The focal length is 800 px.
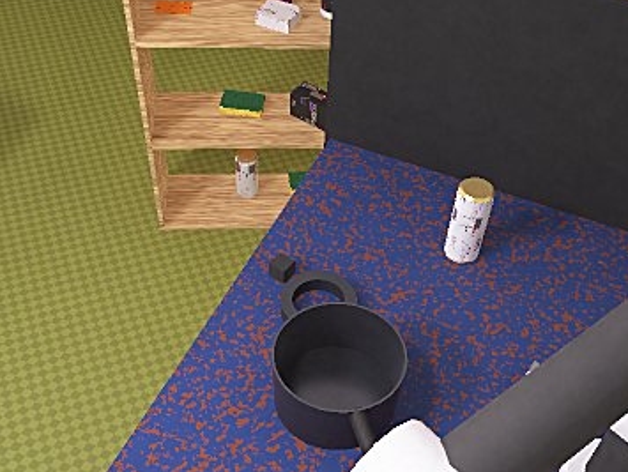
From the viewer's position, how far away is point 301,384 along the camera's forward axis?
105.7 centimetres

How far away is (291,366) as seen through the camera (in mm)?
1077

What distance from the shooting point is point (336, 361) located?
108.6 centimetres

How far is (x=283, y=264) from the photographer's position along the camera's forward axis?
117.7 centimetres

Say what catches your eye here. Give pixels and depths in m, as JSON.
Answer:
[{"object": "can", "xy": [469, 220], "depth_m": 1.160}, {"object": "pot", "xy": [336, 375], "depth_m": 1.069}]

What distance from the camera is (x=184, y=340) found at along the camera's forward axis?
2.051 meters

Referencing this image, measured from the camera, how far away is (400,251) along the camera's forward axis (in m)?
1.242

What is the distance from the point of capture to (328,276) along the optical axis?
1.168 meters

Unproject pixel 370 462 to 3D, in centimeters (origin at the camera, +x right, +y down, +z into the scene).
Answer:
(3.9, 15.5, 53.0)

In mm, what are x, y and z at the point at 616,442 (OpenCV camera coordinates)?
(336, 230, 856)

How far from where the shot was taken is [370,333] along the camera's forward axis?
1061 mm

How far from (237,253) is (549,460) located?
69.98 inches
